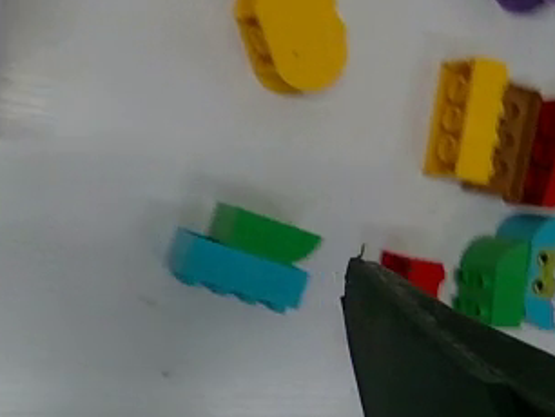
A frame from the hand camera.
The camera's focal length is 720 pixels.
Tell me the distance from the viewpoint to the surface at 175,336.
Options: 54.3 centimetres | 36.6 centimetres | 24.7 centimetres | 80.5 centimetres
36.6 centimetres
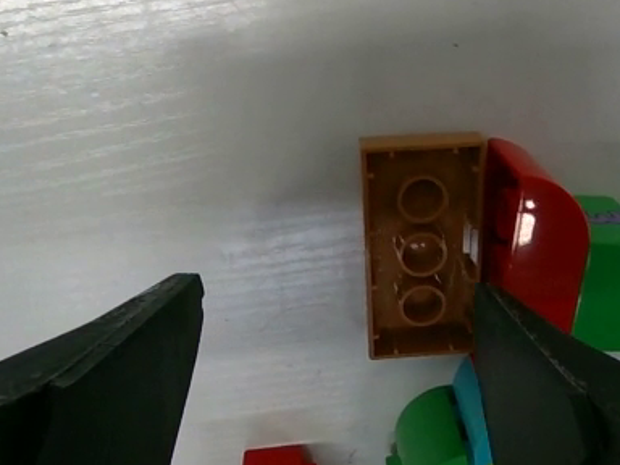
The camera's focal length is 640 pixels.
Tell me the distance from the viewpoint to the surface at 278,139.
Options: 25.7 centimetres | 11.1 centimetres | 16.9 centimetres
16.9 centimetres
